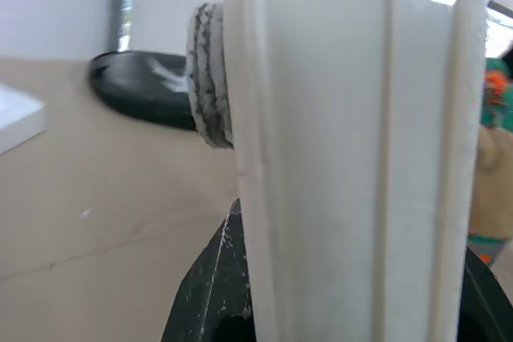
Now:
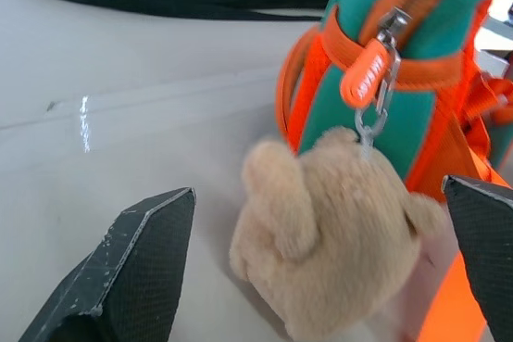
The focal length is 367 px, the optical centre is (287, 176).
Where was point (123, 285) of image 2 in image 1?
on the gripper
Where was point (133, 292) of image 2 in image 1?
on the gripper
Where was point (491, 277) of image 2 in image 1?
on the gripper
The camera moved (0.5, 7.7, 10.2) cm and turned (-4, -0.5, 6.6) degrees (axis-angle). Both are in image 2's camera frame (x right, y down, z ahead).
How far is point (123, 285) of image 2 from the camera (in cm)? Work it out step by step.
Same point in image 1: it moves with the camera, so can't triangulate
Estimated depth ≈ 6.3 cm
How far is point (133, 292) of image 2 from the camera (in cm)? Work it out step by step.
Same point in image 1: it moves with the camera, so can't triangulate
Estimated depth ≈ 6.6 cm
